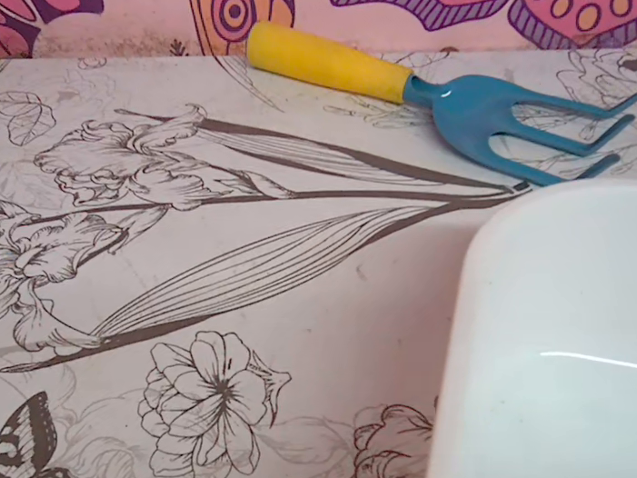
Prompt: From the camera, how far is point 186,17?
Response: about 424 mm

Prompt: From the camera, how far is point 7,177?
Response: about 315 mm

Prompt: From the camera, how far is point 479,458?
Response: about 203 mm

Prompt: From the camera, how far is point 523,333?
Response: about 240 mm

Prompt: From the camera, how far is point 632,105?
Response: about 359 mm

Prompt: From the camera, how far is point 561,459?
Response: about 205 mm

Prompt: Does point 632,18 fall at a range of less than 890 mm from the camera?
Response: yep

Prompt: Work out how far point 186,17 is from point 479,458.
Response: about 333 mm

